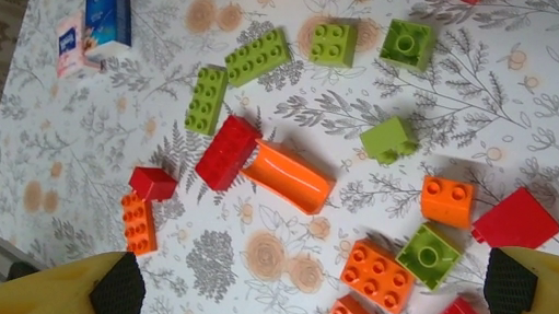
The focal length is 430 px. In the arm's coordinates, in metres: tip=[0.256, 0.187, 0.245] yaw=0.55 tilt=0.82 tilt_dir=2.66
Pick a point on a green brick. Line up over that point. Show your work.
Green brick: pixel (429, 255)
Where the gripper would land: (469, 228)
Offset right in the image: about -0.029 m
Offset up in the image: about -0.019 m
Image right, in the arm's axes = (cos(yaw), sin(yaw)) = (cos(0.55), sin(0.55)) = (0.853, 0.523)
Image up, in the arm's axes = (-sin(yaw), cos(yaw)) = (-0.523, 0.853)
Move = offset right * image right + offset up * image up = -0.029 * (0.853, 0.523) + (-0.019) * (-0.523, 0.853) = (-0.015, -0.031) m
Target = tip + move = (0.256, 0.187) + (-0.015, -0.031) = (0.241, 0.156) m
Length of the move = sqrt((-0.015)^2 + (-0.031)^2) = 0.034 m
Lined up before moving (within 0.02 m)? 0.034 >= 0.02, so no
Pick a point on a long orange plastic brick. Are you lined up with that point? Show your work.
Long orange plastic brick: pixel (373, 271)
Where the gripper would land: (469, 228)
Offset right in the image: about -0.067 m
Offset up in the image: about -0.029 m
Image right, in the arm's axes = (cos(yaw), sin(yaw)) = (cos(0.55), sin(0.55)) = (0.853, 0.523)
Image up, in the arm's axes = (-sin(yaw), cos(yaw)) = (-0.523, 0.853)
Move = offset right * image right + offset up * image up = -0.067 * (0.853, 0.523) + (-0.029) * (-0.523, 0.853) = (-0.042, -0.060) m
Target = tip + move = (0.256, 0.187) + (-0.042, -0.060) = (0.214, 0.127) m
Length of the move = sqrt((-0.042)^2 + (-0.060)^2) = 0.073 m
Lined up (within 0.02 m)? 0.073 >= 0.02, so no
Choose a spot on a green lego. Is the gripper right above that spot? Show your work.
Green lego: pixel (409, 42)
Where the gripper would land: (469, 228)
Offset right in the image: about -0.031 m
Offset up in the image: about 0.134 m
Image right, in the arm's axes = (cos(yaw), sin(yaw)) = (cos(0.55), sin(0.55)) = (0.853, 0.523)
Image up, in the arm's axes = (-sin(yaw), cos(yaw)) = (-0.523, 0.853)
Move = offset right * image right + offset up * image up = -0.031 * (0.853, 0.523) + 0.134 * (-0.523, 0.853) = (-0.097, 0.098) m
Target = tip + move = (0.256, 0.187) + (-0.097, 0.098) = (0.159, 0.285) m
Length of the move = sqrt((-0.097)^2 + 0.098^2) = 0.138 m
Lined up (within 0.02 m)? 0.138 >= 0.02, so no
